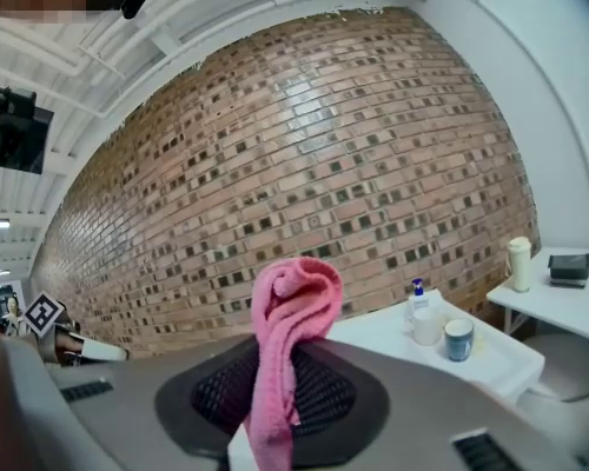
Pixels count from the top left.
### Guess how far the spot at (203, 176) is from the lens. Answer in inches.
About 29.9in from the camera.

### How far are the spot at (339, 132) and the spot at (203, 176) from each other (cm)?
Somewhere around 64.2cm.

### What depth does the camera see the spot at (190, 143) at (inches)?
30.3in from the camera.

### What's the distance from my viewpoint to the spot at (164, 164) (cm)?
Looks like 78.9cm.

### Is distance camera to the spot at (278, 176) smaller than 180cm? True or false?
true

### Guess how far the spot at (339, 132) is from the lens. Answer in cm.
About 68.8cm.

